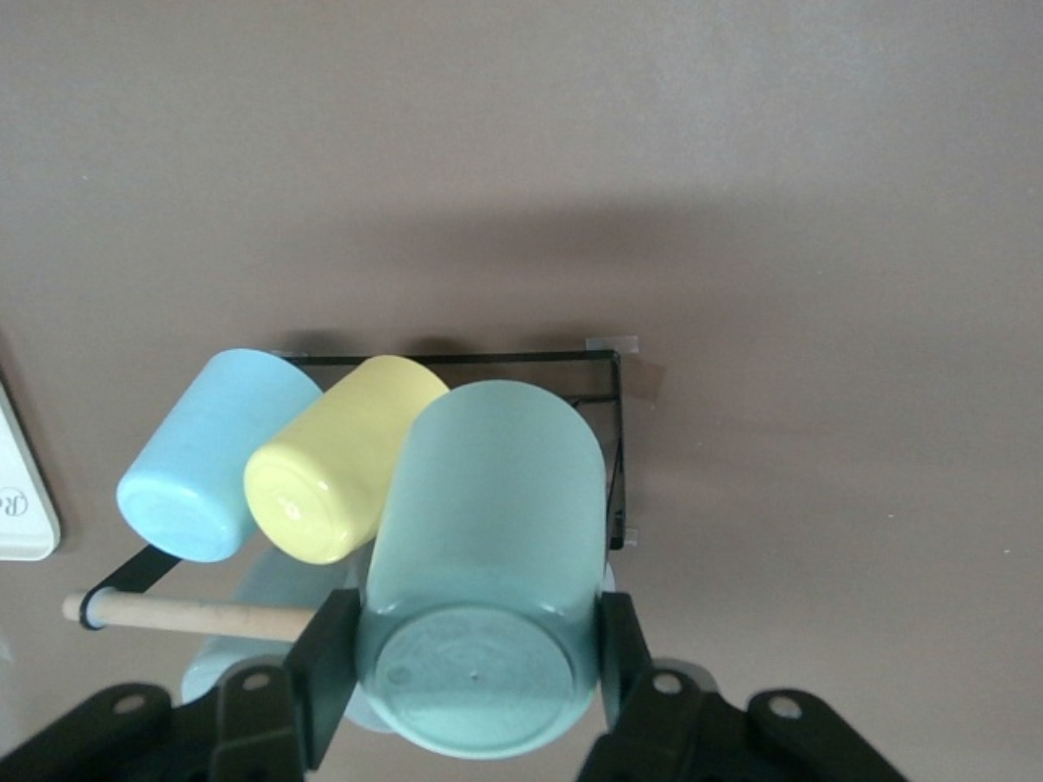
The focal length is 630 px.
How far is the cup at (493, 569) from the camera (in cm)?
14.9
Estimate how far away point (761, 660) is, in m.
0.430
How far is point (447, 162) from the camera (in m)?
0.347
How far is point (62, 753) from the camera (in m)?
0.095
